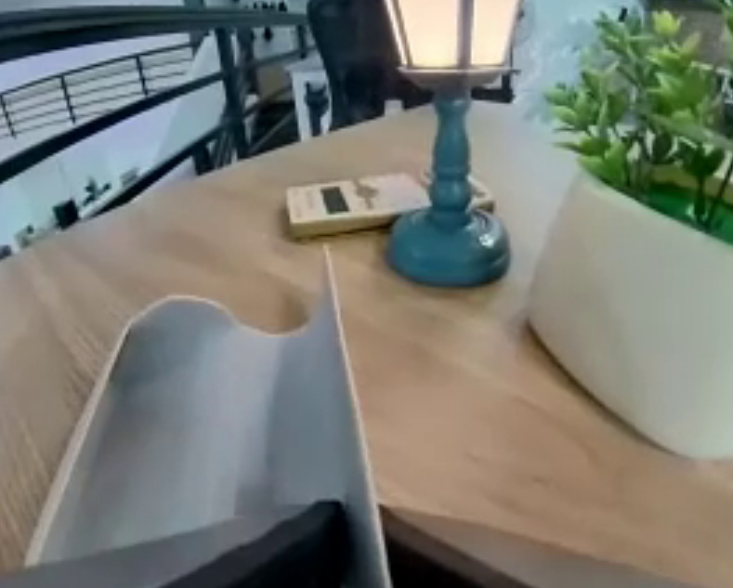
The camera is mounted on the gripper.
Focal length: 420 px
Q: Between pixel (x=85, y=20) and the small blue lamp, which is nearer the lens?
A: The small blue lamp is closer.
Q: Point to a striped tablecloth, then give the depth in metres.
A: I don't see any striped tablecloth in this image.
